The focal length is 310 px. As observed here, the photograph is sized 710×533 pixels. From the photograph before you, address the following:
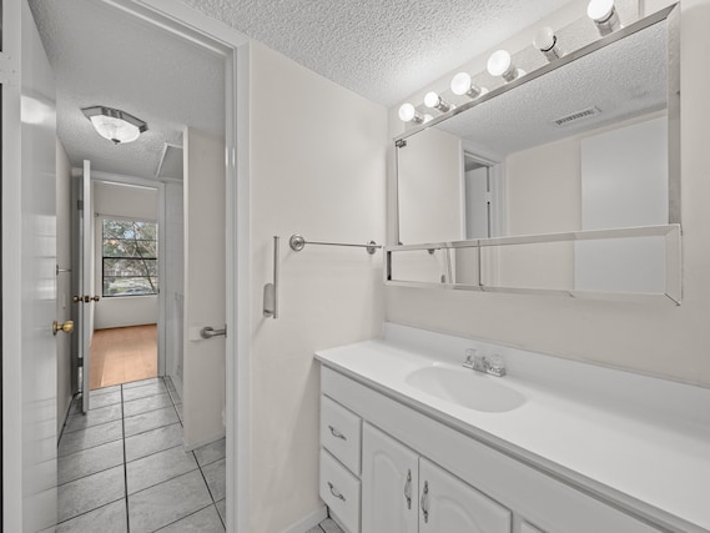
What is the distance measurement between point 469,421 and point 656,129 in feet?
3.33

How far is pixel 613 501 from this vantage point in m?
0.62

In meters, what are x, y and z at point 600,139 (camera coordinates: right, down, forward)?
(0.83, -0.43, 1.01)

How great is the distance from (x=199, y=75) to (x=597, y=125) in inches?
69.4

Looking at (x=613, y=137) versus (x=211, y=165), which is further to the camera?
(x=211, y=165)

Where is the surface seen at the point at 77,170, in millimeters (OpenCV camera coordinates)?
(-2610, -907, 2988)

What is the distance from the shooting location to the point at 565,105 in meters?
1.08

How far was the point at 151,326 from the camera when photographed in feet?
19.8

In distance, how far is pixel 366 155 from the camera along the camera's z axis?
5.60 ft

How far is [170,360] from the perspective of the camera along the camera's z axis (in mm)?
3256

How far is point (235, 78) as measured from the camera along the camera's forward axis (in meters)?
1.28

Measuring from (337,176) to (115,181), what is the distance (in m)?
2.93

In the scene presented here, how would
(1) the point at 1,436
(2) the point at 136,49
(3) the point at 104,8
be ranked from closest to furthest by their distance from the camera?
(1) the point at 1,436
(3) the point at 104,8
(2) the point at 136,49

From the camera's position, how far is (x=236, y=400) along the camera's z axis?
4.22ft

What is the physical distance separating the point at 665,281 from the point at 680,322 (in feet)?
0.47

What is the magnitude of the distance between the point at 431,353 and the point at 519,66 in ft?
4.25

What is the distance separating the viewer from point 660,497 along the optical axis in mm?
581

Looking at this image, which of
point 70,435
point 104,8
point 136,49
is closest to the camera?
point 104,8

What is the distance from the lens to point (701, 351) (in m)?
0.83

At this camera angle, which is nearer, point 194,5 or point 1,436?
point 1,436

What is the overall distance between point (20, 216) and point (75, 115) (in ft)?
5.24

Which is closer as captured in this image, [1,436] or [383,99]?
[1,436]

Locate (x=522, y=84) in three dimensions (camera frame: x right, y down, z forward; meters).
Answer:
(0.64, -0.70, 1.16)
